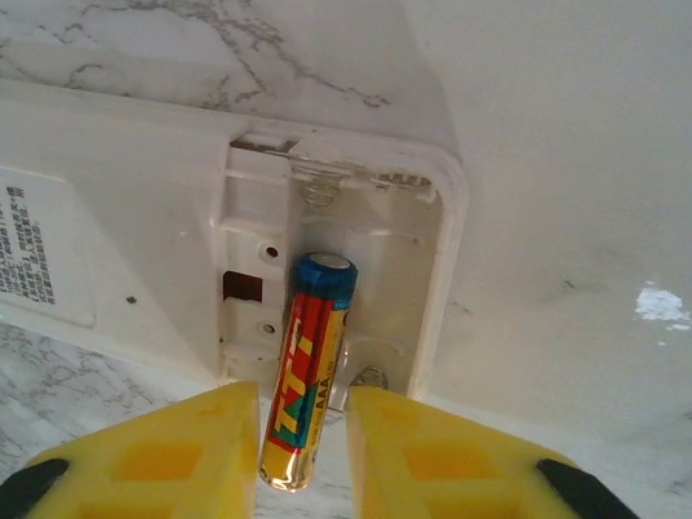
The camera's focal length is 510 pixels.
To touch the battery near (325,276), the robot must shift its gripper 0cm to the right, 3cm up and 0cm forward.
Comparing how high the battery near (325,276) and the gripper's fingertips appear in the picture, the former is higher.
